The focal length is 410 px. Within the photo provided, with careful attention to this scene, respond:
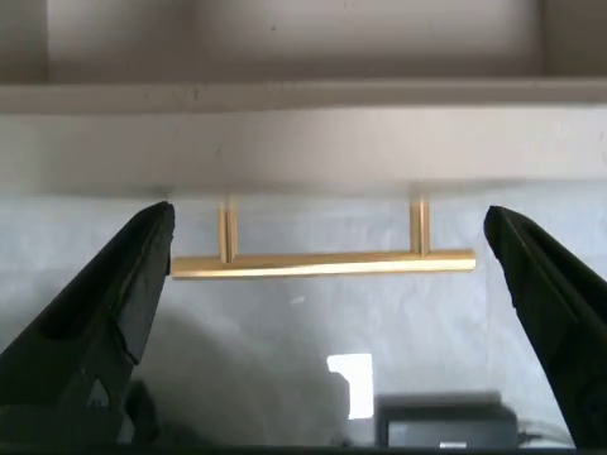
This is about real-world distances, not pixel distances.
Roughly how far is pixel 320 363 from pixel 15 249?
51.2cm

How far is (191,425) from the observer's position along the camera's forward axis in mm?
669

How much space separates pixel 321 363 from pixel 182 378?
0.728 feet

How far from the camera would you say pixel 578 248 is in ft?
2.180

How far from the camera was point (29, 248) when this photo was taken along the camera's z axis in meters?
0.643

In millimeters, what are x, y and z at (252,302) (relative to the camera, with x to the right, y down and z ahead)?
(-81, 118, 650)

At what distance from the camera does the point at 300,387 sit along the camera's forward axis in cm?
66.2

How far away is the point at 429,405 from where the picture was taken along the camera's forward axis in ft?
2.208

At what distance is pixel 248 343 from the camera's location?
25.75 inches

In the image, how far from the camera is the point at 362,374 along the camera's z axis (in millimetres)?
672

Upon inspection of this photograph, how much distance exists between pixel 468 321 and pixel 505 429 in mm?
175

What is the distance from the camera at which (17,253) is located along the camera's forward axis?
642 mm

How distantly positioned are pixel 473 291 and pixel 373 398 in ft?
0.779

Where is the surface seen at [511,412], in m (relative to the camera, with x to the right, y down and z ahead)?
(0.332, 0.296, 0.663)

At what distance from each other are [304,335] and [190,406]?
0.216 metres

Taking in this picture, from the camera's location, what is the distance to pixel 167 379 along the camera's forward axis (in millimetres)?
655

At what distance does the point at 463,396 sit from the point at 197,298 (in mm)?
459

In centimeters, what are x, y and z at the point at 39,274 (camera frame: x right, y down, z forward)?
(-41.6, 7.5, 64.6)
